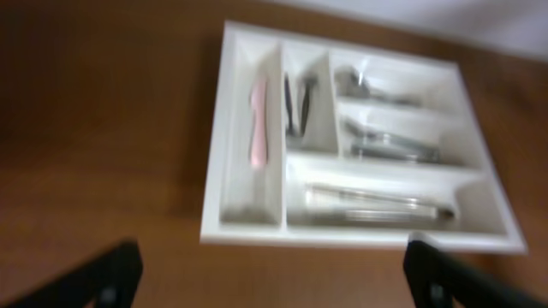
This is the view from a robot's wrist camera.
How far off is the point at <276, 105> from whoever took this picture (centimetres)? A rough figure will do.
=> 41 cm.
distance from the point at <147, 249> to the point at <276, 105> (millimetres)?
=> 252 mm.
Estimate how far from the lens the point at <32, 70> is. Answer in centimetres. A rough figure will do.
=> 38 cm.
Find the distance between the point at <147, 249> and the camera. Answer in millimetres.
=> 322 mm.
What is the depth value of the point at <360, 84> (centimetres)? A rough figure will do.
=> 49 cm.
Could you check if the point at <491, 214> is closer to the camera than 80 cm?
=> Yes.
